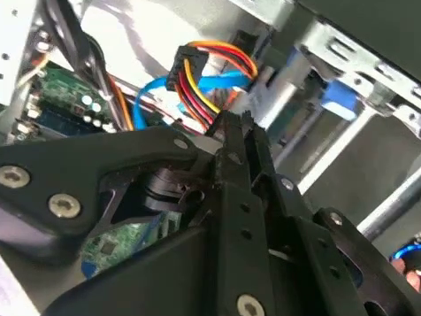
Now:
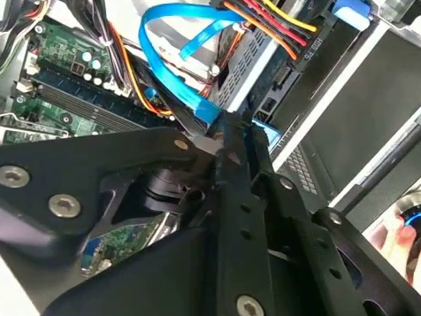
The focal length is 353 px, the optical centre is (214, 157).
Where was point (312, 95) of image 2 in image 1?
[301, 167]
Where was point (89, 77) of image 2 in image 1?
[89, 119]
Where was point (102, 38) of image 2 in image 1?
[102, 92]
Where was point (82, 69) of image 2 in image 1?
[82, 111]
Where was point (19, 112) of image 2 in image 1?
hidden
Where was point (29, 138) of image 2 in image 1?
hidden
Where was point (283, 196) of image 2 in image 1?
on the gripper
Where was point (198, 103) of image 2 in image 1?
hidden
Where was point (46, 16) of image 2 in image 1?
[48, 61]
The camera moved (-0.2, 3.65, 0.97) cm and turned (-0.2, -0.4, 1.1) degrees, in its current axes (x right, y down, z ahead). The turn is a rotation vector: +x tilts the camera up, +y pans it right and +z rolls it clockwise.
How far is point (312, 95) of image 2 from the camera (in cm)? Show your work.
Same point in image 1: (301, 167)
Lens distortion: small
Without the rotation = (301, 167) rotated by (0.2, 0.4, -1.1) degrees = (304, 164)
Parallax in y = 164 - 95 = 69 px
Pixels from centre = 164 - 157 = 7 px
Depth = (focal length · move down - pixels from centre · move ahead) / parallax = (353 · 3.65 - 7 · 0.97) / 69 = (1288.45 - 6.79) / 69 = 1281.66 / 69 = 18.6 cm
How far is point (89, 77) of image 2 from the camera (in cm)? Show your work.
Same point in image 1: (89, 119)
Lens distortion: small
Without the rotation = (89, 119) rotated by (0.2, 0.4, -1.1) degrees = (91, 120)
Parallax in y = 120 - 77 = 43 px
Pixels from centre = 120 - 157 = -37 px
Depth = (focal length · move down - pixels from centre · move ahead) / parallax = (353 · 3.65 - (-37) · 0.97) / 43 = (1288.45 - (-35.89)) / 43 = 1324.34 / 43 = 30.8 cm
